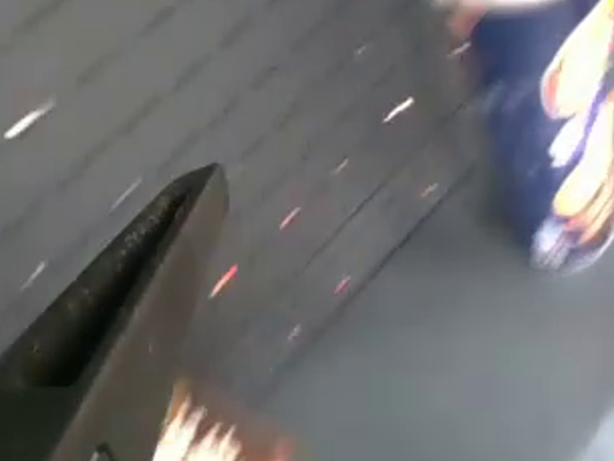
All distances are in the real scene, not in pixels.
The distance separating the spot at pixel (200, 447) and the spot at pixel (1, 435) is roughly 22 cm.
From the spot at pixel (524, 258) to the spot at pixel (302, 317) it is 13 cm.
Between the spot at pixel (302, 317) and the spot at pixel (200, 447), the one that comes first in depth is the spot at pixel (200, 447).
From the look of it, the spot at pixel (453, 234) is 40 cm from the camera.
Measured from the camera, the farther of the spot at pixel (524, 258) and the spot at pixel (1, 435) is the spot at pixel (524, 258).
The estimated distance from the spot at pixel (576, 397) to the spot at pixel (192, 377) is 19 cm.
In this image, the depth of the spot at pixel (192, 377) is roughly 34 cm.
